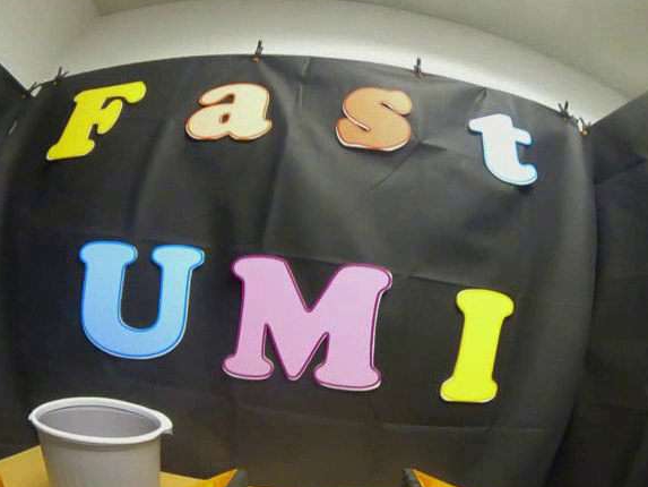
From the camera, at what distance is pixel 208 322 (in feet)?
2.396

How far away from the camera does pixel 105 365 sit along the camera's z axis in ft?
2.266

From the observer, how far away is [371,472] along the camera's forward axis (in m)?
0.653

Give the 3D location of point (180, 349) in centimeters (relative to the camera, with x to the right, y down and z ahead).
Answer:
(-31.7, 25.0, 71.2)

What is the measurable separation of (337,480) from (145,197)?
2.889 feet

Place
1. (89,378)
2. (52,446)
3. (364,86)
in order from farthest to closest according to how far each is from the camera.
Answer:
(364,86) > (89,378) > (52,446)

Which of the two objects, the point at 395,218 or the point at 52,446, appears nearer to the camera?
the point at 52,446

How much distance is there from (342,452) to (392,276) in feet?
1.498

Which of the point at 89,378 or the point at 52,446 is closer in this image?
the point at 52,446

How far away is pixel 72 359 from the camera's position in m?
0.685

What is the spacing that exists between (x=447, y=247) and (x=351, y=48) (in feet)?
2.702

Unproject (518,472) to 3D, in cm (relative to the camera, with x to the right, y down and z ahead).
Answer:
(51.8, 63.4, 65.0)

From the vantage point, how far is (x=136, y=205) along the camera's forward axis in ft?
2.582

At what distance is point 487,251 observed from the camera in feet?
2.629

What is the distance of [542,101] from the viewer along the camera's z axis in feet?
3.437

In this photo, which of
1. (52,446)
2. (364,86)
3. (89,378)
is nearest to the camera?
(52,446)

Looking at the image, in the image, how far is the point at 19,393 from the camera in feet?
2.061

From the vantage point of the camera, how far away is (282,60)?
0.980 metres

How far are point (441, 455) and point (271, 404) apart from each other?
42.5cm

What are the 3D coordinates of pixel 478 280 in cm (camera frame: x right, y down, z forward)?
(35.9, 8.4, 78.0)

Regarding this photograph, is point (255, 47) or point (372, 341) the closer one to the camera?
point (372, 341)

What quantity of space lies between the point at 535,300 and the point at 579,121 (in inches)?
33.13

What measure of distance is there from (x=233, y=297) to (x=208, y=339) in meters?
0.117
